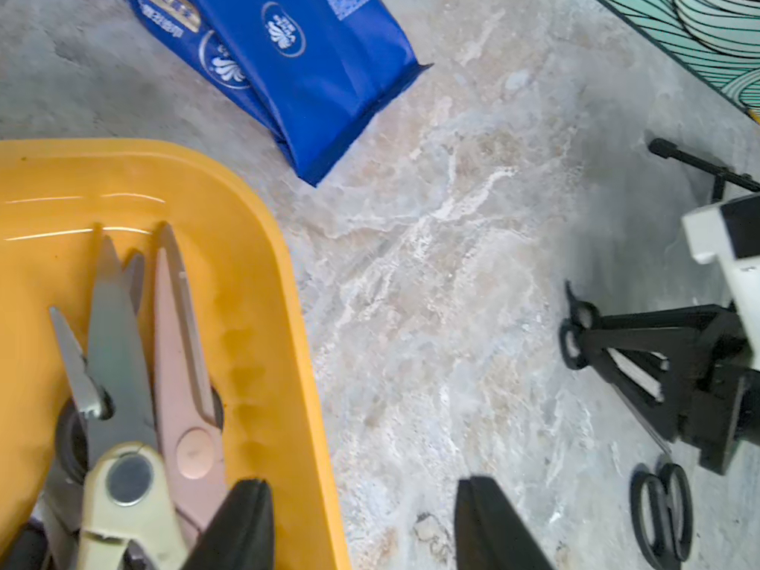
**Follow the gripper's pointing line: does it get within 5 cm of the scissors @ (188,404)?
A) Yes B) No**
B

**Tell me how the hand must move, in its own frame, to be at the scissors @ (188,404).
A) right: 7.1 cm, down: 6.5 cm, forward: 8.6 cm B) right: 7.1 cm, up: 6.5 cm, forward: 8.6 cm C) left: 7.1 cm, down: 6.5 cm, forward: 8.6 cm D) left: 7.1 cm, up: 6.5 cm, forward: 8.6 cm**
C

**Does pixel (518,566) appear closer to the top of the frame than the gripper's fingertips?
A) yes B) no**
B

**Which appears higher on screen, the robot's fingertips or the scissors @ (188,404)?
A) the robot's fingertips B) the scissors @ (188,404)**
B

